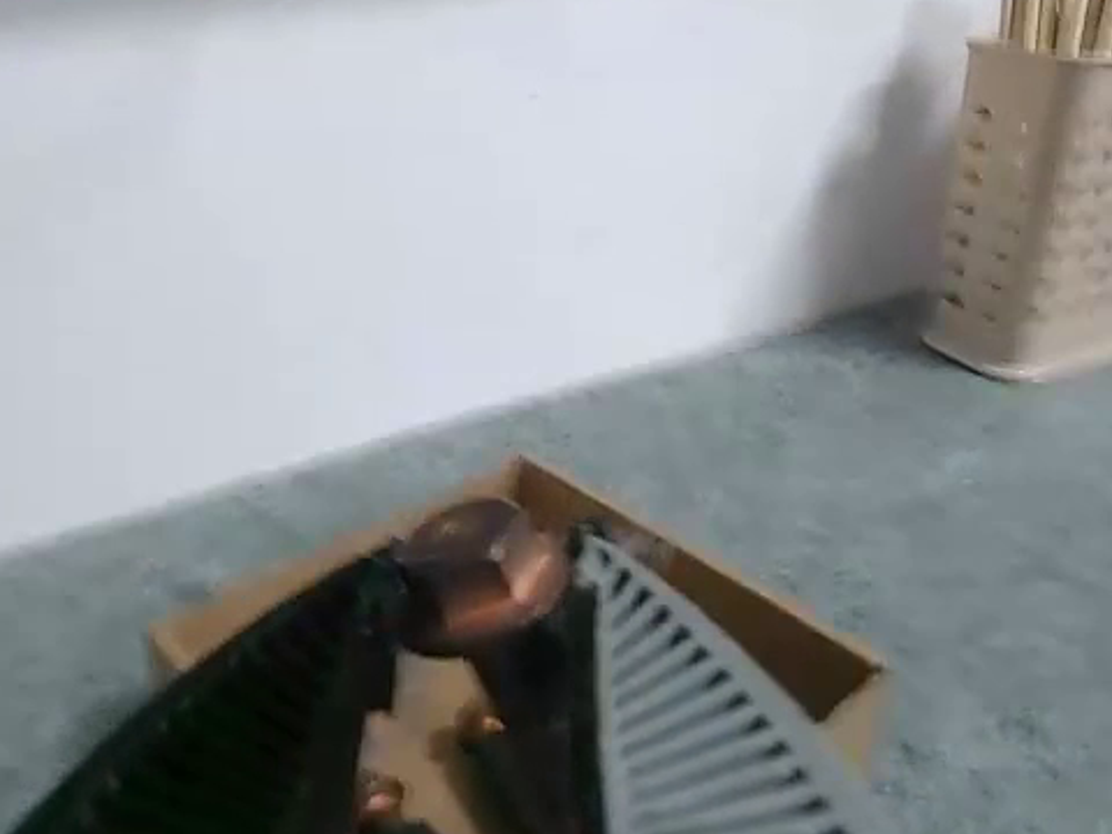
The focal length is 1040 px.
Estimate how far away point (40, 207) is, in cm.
39.7
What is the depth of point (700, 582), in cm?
33.1
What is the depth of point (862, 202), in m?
0.616
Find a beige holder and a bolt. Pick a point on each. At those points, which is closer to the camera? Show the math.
Beige holder: at (1089, 158), depth ≈ 50.6 cm
Bolt: at (469, 580), depth ≈ 11.1 cm
Comparison: 11.1 < 50.6
Closer to the camera: bolt
